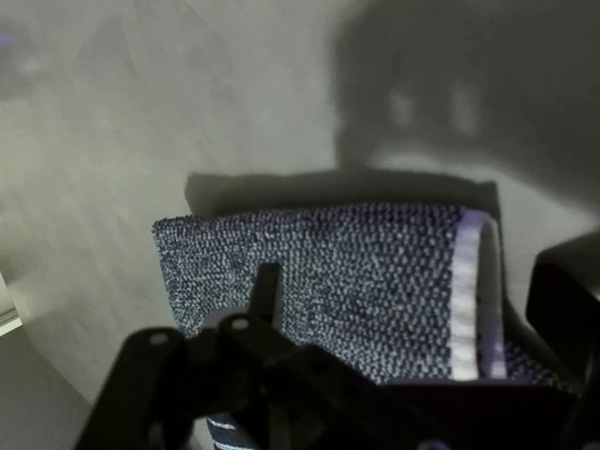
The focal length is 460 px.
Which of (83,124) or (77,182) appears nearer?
(83,124)

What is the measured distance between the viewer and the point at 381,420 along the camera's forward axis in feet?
0.24

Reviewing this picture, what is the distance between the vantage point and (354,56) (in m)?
0.18

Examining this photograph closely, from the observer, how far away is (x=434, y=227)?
0.16 m

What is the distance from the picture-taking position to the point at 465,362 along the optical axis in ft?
0.52

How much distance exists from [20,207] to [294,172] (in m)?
0.45

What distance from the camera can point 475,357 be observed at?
6.23 inches

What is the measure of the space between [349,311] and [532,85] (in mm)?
110

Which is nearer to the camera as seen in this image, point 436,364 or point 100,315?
point 436,364

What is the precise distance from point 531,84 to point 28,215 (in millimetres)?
553

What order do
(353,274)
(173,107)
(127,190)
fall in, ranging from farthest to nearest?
(127,190) → (173,107) → (353,274)

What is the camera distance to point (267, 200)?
9.72 inches

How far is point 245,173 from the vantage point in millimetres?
250

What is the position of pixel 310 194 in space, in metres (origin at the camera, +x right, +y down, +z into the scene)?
(0.005, -0.015, 0.224)

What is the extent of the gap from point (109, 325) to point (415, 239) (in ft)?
1.46

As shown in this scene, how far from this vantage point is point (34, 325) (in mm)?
784

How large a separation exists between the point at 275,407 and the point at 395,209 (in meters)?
0.10

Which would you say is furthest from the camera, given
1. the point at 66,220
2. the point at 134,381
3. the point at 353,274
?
the point at 66,220

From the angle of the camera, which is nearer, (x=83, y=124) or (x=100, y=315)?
(x=83, y=124)

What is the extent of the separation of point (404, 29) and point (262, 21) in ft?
0.23

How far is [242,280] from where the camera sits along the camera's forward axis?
9.30 inches

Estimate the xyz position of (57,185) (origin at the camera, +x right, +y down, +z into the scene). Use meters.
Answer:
(-0.225, -0.037, 0.440)

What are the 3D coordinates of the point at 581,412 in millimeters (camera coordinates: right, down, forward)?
(47, 31, 74)
